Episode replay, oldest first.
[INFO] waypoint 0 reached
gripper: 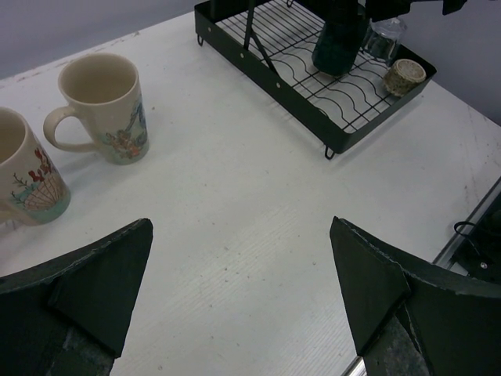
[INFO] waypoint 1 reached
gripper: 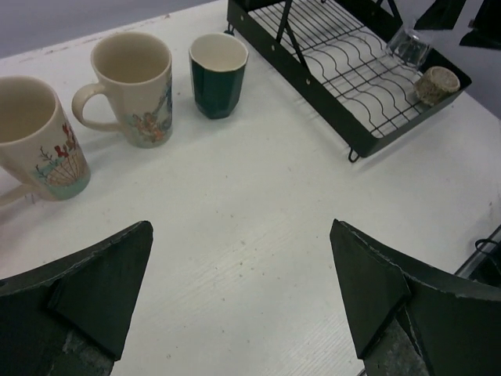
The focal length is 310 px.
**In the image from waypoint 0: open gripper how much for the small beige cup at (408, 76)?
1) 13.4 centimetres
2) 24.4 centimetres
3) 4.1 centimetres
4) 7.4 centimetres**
4

